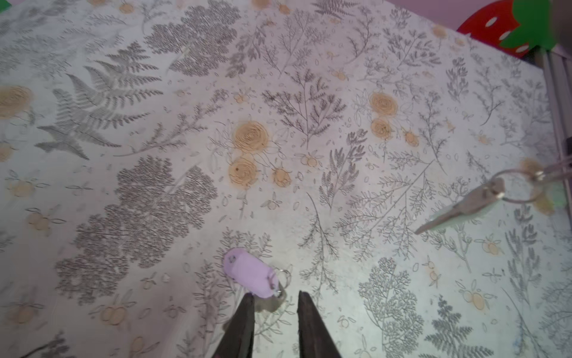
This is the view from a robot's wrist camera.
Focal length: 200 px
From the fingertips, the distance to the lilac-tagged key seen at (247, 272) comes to 2.9 inches.
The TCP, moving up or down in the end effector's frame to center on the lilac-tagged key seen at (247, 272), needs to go 1.7 inches down.
